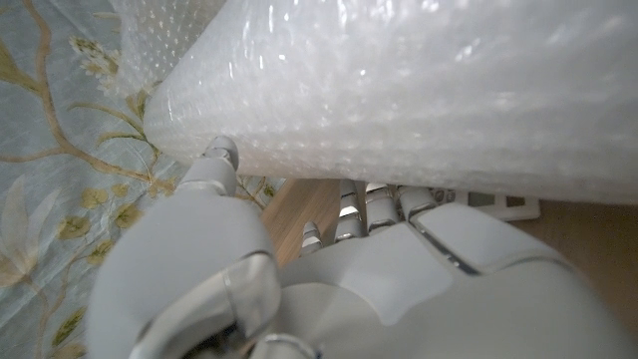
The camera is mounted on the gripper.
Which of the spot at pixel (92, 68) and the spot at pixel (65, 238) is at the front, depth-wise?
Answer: spot at pixel (65, 238)
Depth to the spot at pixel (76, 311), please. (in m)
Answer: 0.273
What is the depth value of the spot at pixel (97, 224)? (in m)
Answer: 0.295
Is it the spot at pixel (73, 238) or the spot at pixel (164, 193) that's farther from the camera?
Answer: spot at pixel (164, 193)
